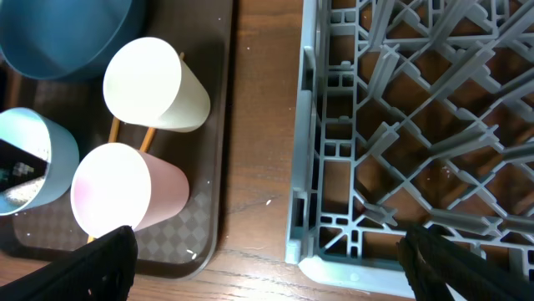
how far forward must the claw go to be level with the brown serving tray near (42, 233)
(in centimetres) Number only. 18.0
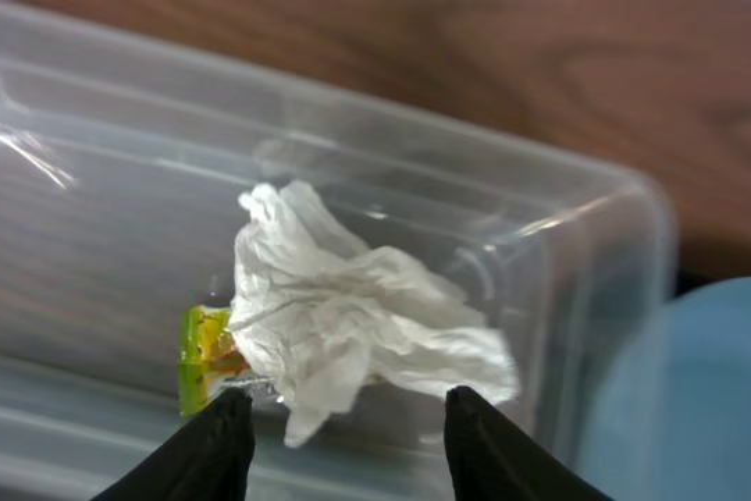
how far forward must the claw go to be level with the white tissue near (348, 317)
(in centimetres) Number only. 8.7
